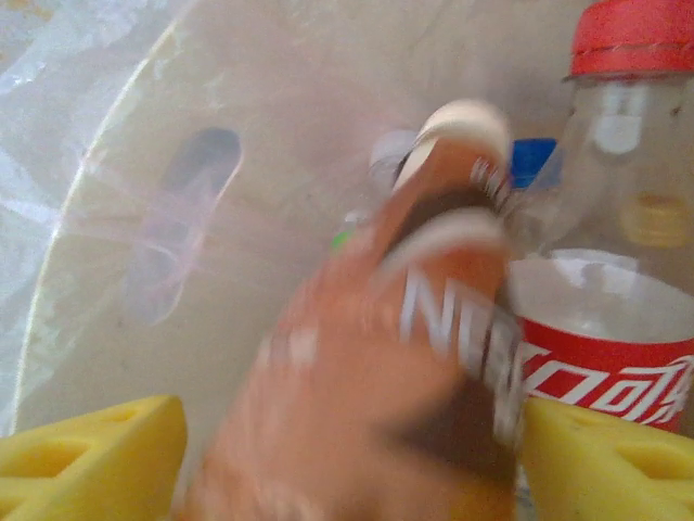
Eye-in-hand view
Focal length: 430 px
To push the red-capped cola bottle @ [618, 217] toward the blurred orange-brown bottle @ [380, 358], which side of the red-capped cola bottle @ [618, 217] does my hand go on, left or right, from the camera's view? right
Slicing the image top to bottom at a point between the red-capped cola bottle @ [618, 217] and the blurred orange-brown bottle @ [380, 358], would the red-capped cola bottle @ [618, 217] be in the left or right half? right
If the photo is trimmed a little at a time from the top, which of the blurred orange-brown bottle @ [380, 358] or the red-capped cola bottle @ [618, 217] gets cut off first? the red-capped cola bottle
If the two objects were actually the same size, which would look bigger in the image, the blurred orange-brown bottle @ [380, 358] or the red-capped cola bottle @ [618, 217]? the blurred orange-brown bottle
